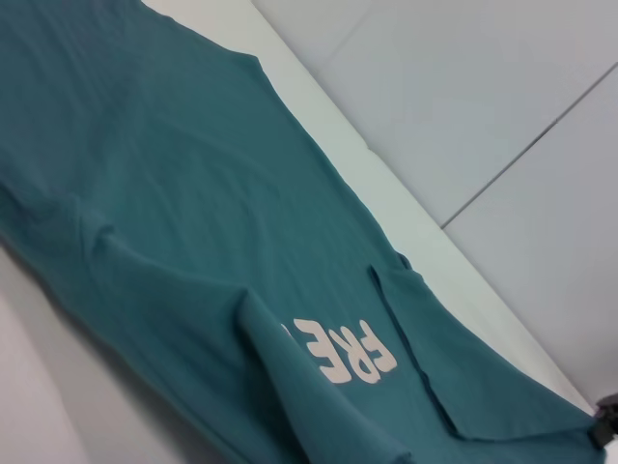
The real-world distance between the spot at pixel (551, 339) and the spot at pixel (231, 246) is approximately 61.1 centimeters.
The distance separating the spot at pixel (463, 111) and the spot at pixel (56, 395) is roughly 82.2 centimeters.
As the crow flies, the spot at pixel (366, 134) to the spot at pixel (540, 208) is 31.7 centimeters.
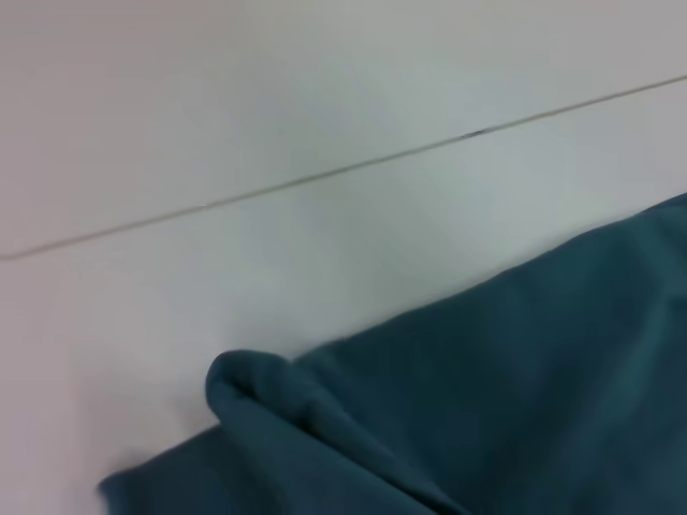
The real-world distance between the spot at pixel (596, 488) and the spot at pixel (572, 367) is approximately 6.6 centimeters.
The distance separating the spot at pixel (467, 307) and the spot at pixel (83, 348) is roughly 20.2 centimeters.
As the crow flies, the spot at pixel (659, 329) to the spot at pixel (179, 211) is 28.6 centimeters.
